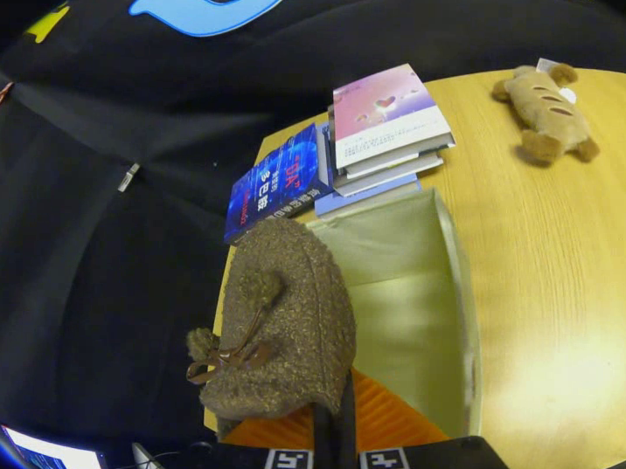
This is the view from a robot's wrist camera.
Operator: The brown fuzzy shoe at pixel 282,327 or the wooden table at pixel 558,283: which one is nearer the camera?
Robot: The brown fuzzy shoe.
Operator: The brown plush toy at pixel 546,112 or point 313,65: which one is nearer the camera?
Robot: The brown plush toy at pixel 546,112.
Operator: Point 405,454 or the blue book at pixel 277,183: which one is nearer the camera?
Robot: Point 405,454.
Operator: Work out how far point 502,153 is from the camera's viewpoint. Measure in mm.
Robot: 345 millimeters.
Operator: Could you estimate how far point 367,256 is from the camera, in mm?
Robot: 283 millimeters.
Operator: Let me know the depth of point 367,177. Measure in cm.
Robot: 38.9 centimeters.
